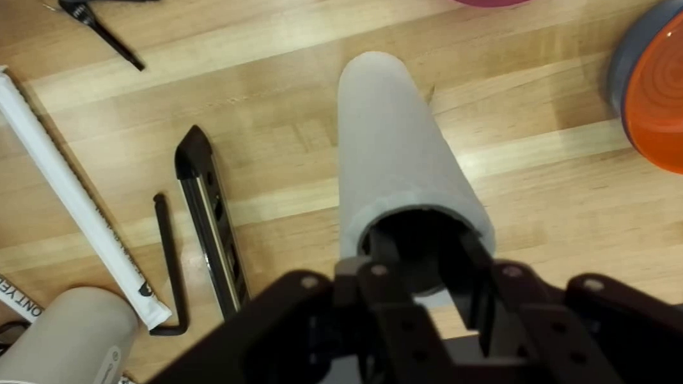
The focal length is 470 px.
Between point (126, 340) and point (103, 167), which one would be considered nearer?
point (103, 167)

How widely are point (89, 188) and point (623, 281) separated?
0.473 metres

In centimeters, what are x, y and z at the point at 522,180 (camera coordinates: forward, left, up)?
(37.9, -14.5, 0.9)

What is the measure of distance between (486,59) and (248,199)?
0.215 metres

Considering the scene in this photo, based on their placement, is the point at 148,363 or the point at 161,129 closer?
the point at 161,129

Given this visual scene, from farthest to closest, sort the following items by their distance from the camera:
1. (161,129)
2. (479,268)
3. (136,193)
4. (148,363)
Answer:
(148,363) > (136,193) > (161,129) > (479,268)

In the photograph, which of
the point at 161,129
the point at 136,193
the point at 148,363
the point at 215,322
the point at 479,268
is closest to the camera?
the point at 479,268

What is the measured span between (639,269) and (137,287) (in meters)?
0.453

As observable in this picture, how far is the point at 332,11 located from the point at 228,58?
81 mm

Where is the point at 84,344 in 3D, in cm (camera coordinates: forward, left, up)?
(38.6, 21.5, -12.7)

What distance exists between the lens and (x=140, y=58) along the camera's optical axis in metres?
0.337

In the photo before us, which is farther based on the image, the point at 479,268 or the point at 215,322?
the point at 215,322

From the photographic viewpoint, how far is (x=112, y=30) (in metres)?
0.327

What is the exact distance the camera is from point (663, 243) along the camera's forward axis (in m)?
0.403

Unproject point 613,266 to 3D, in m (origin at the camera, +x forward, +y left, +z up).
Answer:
(0.416, -0.240, -0.066)

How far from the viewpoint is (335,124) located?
1.179 ft

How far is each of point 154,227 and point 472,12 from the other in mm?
309

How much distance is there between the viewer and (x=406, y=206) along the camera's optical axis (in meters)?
0.153

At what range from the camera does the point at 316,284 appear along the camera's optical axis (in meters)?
0.118

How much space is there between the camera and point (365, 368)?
10.6cm

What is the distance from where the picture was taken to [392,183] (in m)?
0.158

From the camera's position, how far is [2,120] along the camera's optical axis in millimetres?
361

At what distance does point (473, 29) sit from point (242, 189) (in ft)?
0.702
